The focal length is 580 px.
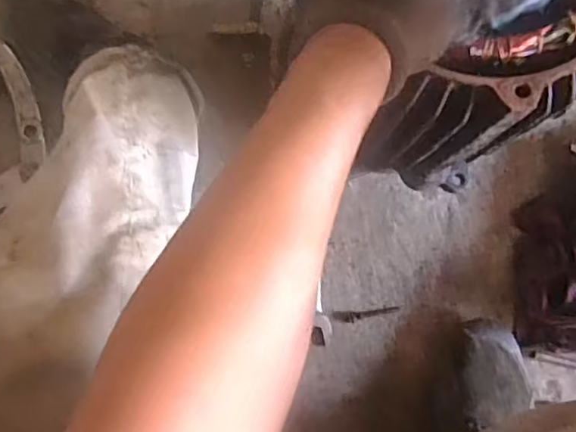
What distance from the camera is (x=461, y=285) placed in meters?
0.656

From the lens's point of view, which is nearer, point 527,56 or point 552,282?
point 527,56

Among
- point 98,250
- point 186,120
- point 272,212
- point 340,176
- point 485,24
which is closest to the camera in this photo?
point 272,212

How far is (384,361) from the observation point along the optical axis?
63.8 centimetres

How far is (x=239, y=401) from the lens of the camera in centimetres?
22.6

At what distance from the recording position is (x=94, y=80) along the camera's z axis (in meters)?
0.509

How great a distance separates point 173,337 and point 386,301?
45.8 centimetres

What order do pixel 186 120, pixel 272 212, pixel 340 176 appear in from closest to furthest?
1. pixel 272 212
2. pixel 340 176
3. pixel 186 120

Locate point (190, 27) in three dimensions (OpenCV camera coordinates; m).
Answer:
(-0.117, -0.220, 0.677)

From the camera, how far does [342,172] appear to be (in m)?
0.295

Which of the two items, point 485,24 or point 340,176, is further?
point 485,24

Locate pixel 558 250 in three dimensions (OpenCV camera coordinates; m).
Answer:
(0.273, 0.037, 0.622)

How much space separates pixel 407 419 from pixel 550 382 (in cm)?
15.6

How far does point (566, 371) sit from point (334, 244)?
0.916ft

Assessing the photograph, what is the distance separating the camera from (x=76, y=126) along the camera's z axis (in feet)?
1.563

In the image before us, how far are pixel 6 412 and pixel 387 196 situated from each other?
47.0cm

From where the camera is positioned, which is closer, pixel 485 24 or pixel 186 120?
pixel 485 24

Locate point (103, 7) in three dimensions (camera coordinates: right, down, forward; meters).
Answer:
(-0.221, -0.245, 0.672)

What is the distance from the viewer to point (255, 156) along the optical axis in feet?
0.871

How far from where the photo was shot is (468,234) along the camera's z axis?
66.2 centimetres

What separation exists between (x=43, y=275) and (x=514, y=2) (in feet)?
1.079

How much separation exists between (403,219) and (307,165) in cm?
40.7

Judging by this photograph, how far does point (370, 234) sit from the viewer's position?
0.655 m
